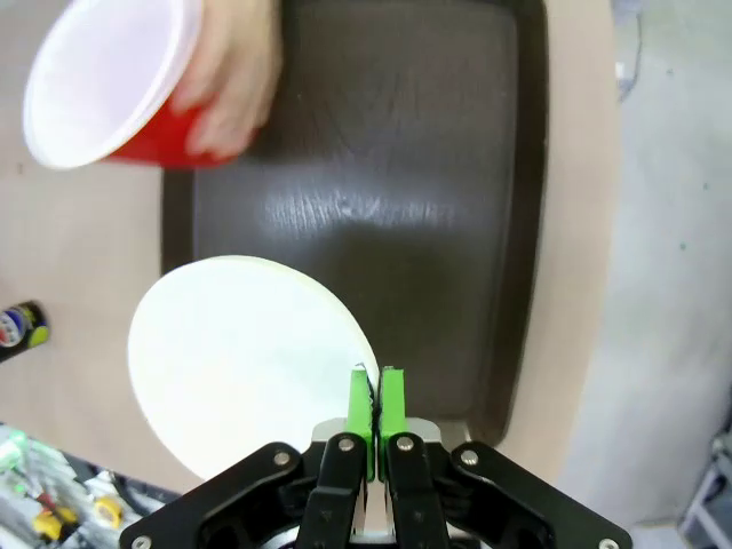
Can you tell how much farther the camera is from the spot at pixel (644, 310) than from the bowl at pixel (247, 353)? Give it in mm. Return JSON.
Answer:
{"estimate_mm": 1043}
What is the distance between the bowl at pixel (247, 353) and the spot at pixel (644, 310), measured point to point? Give it in mm. Return JSON.
Answer:
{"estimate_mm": 1441}
Measure how much further back the tray at pixel (447, 217) is relative to the spot at pixel (208, 437). Give it in mm. Return JSON.
Answer:
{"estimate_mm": 135}
I need to know: is the spot at pixel (407, 15) over 200 millimetres from the camera? Return JSON.
Answer:
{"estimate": true}
Give me the direct distance from the spot at pixel (635, 235) to the tray at pixel (447, 217). Give it in mm. Return JSON.
Answer:
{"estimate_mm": 1187}
